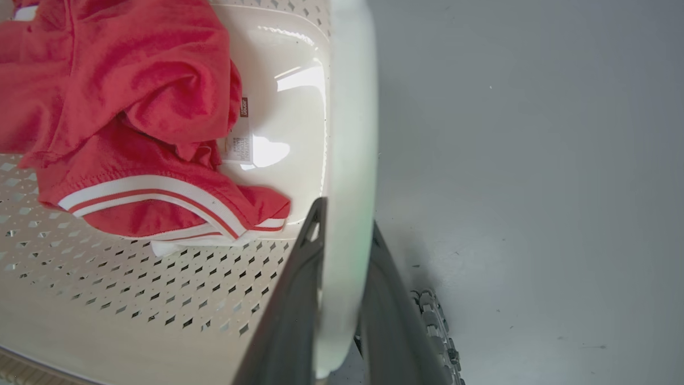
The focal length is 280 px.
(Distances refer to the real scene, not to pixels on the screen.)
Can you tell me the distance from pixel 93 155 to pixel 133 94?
48mm

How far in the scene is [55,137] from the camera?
0.177 metres

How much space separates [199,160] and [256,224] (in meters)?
0.070

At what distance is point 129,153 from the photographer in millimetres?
193

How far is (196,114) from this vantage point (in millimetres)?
199

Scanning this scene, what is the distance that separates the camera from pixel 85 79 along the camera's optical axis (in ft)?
0.556

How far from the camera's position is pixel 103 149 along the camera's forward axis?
0.596ft

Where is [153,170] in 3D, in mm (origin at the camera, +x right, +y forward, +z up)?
(-137, 198, 16)

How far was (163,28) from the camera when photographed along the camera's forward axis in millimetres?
184

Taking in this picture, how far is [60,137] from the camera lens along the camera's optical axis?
17.9cm

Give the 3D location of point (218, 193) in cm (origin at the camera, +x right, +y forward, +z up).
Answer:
(-9.6, 21.5, -0.1)

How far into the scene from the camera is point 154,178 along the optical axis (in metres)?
0.197

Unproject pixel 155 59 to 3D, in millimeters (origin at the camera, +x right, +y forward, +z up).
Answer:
(-124, 178, 88)

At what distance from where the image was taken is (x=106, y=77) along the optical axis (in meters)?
0.177
